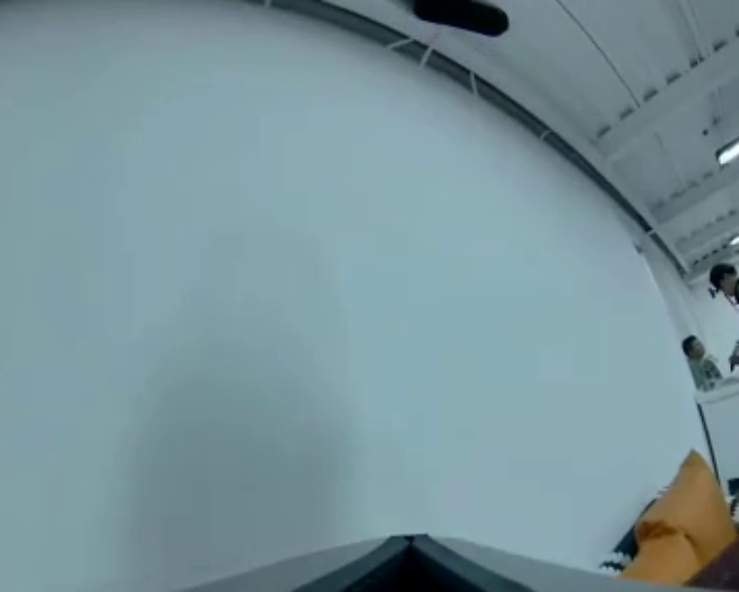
How far from point 253,328 is point 680,195?
A. 229 centimeters B. 447 centimeters
B
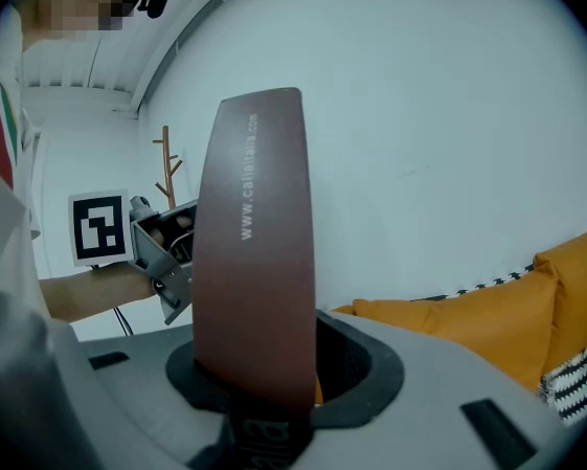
How far from point 362,256 is point 212,335?
A. 15 centimeters B. 46 centimeters C. 26 centimeters
B
